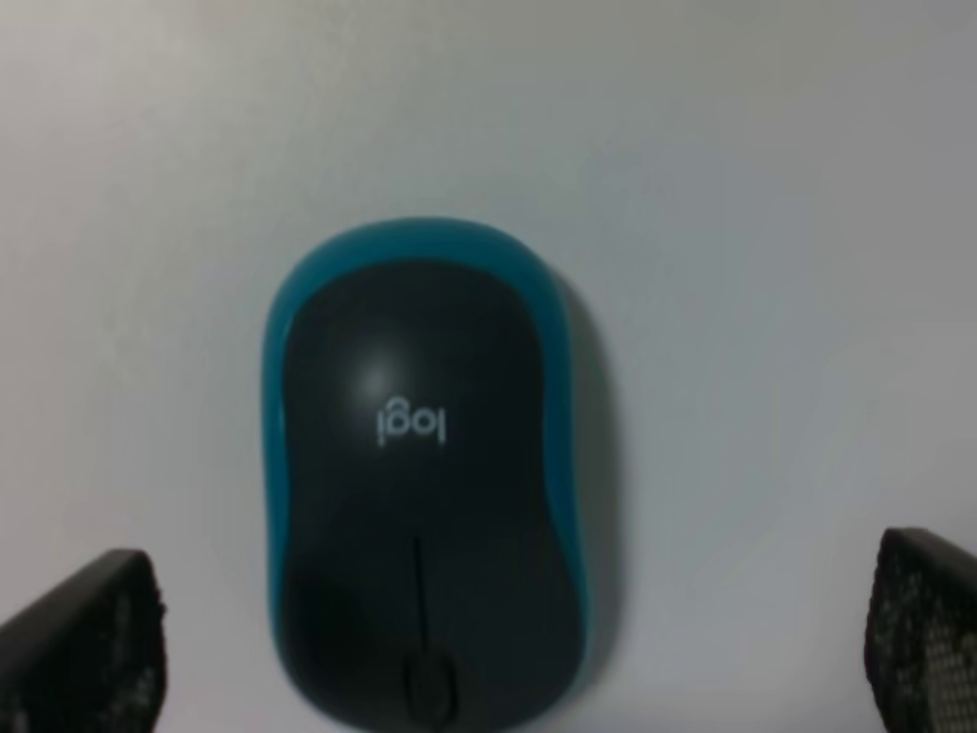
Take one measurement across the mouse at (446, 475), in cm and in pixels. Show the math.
Actual span ≈ 5.0 cm
Opposite edges: (266, 482), (574, 471)
Span in the image = √((574 - 266)² + (482 - 471)²) = 308 px
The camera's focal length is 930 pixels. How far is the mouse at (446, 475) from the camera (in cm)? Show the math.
Depth = focal length × actual span / span in the image = 930 × 5.0 / 308 = 15.1 cm
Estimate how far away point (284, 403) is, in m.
0.14
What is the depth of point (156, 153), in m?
0.18
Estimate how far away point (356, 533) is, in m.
0.14
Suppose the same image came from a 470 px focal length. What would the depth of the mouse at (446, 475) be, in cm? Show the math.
Depth = focal length × actual span / span in the image = 470 × 5.0 / 308 = 7.6 cm
